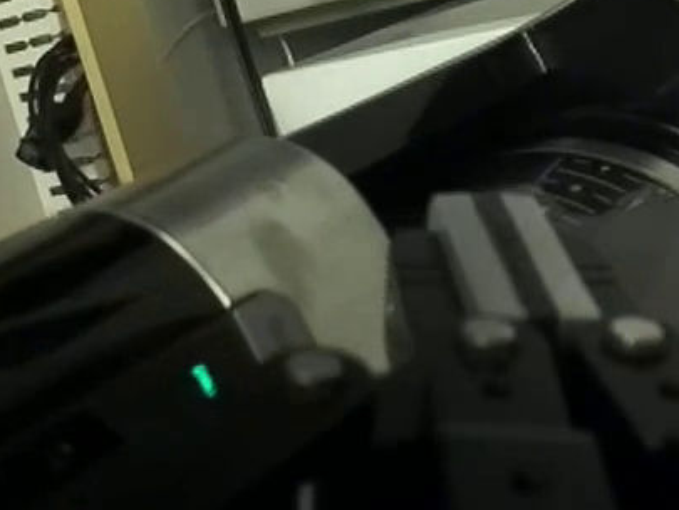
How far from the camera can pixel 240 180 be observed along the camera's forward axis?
217mm

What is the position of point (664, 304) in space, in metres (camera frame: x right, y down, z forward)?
(0.081, 0.012, 0.317)

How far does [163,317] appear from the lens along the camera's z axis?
0.619ft

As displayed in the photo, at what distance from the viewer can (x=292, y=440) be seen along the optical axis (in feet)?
0.36

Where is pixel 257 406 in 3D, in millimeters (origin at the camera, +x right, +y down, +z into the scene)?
(-8, 14, 116)

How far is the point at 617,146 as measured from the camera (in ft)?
1.18

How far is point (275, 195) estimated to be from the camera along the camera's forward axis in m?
0.22

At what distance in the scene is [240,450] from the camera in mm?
109

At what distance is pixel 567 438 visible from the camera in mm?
108

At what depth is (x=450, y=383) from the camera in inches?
4.89

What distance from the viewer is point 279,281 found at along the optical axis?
0.20m

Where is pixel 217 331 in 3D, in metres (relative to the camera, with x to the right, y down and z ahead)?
(-0.019, 0.012, 0.192)

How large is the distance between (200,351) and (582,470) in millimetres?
95

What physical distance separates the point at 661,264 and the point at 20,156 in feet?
1.19
